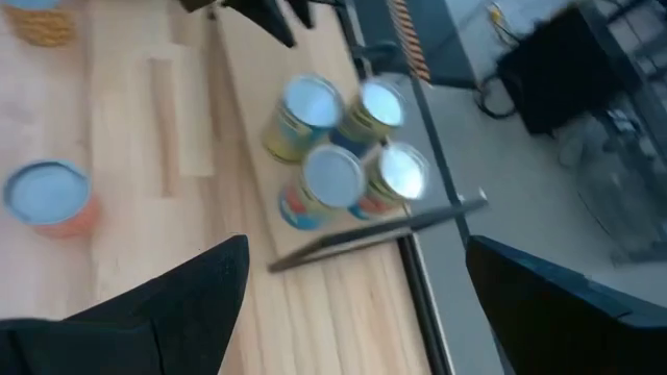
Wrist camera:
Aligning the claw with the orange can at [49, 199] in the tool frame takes 27.6 centimeters left and 6.3 centimeters down.
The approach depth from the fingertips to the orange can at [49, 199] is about 19.4 centimeters.
